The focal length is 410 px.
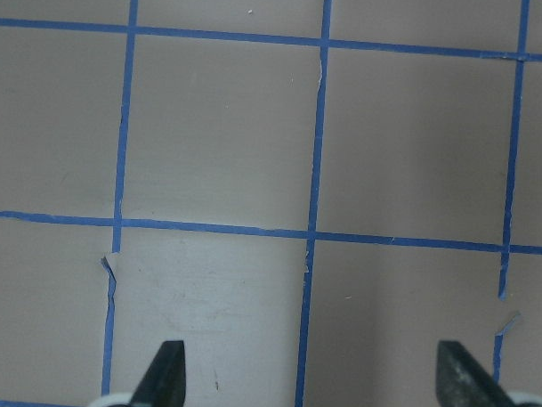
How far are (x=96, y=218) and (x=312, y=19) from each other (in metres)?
0.366

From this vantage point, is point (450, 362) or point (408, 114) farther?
point (408, 114)

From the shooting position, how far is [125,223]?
516mm

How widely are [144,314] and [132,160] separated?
7.57 inches

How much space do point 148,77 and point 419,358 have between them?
48.6cm

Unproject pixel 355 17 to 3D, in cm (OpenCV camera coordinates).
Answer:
(10.5, -23.1, 51.1)

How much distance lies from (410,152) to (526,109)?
15.3 centimetres

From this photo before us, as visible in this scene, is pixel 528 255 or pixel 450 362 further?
pixel 528 255

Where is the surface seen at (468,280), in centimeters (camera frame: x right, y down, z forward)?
(24.5, 9.6, 50.9)

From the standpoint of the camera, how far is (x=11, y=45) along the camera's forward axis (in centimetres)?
51.7

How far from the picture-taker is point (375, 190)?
20.11 inches

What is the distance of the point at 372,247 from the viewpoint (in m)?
0.511

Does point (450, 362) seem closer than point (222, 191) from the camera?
Yes

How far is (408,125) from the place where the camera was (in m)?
0.510

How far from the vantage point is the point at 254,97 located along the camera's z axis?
51.3 cm

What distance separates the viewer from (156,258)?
0.515 metres

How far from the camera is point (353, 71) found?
0.511 meters

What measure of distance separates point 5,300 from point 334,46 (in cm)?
51.7

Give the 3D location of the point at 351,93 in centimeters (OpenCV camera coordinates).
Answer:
(10.1, -13.6, 51.1)

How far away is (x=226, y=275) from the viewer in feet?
1.686

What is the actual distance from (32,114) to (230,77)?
252 millimetres
